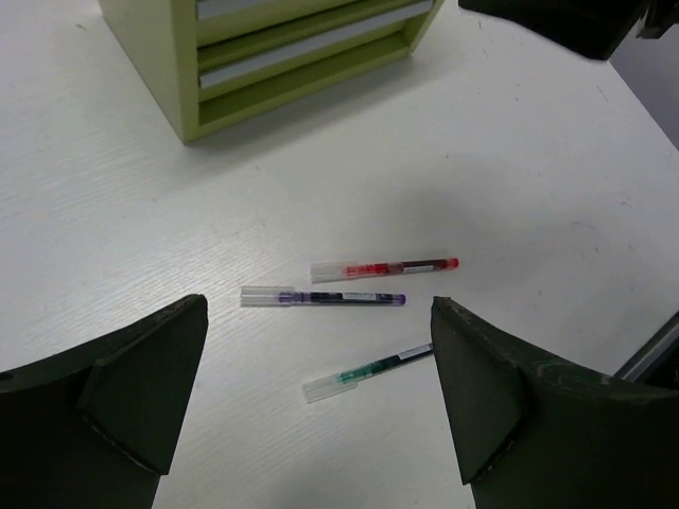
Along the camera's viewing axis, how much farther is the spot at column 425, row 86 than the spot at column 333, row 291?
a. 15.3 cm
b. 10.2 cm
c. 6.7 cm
b
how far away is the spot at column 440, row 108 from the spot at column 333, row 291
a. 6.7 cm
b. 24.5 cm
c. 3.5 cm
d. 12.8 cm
b
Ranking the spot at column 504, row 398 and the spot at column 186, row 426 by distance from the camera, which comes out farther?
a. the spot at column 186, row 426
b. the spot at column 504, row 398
a
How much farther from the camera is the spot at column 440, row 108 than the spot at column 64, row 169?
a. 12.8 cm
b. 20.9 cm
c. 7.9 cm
a
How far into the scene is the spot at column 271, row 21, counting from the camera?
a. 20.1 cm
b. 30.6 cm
b
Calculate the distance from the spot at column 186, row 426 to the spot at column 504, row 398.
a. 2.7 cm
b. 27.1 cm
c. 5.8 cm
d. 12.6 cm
b
